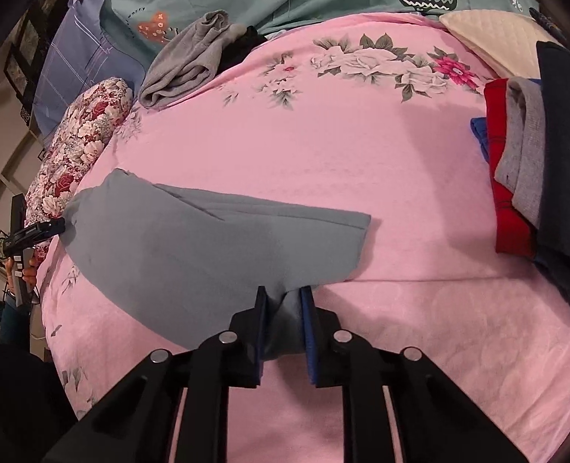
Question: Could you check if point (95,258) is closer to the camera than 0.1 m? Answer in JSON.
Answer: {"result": false}

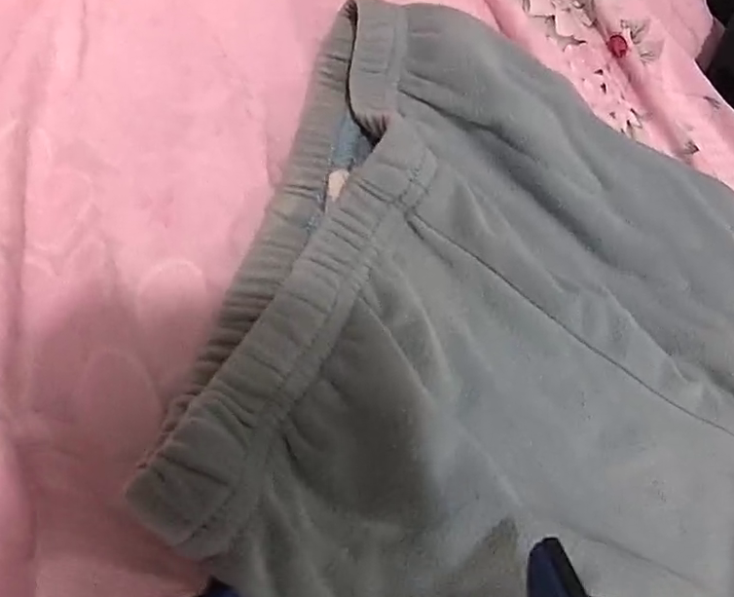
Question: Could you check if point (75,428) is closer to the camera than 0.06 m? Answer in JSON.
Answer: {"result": false}

